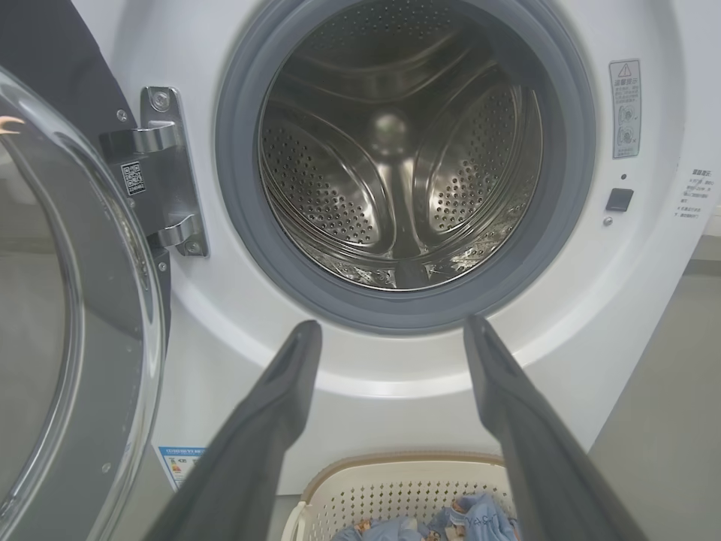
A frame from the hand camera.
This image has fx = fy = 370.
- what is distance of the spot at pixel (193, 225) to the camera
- The spot at pixel (193, 225) sits about 0.321 metres away.
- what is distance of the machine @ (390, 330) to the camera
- The machine @ (390, 330) sits about 0.389 metres away.
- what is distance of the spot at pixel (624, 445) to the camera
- The spot at pixel (624, 445) sits about 0.580 metres away.
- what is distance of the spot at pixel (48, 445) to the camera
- The spot at pixel (48, 445) sits about 0.208 metres away.
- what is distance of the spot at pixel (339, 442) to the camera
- The spot at pixel (339, 442) sits about 0.452 metres away.
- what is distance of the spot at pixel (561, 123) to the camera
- The spot at pixel (561, 123) sits about 0.292 metres away.
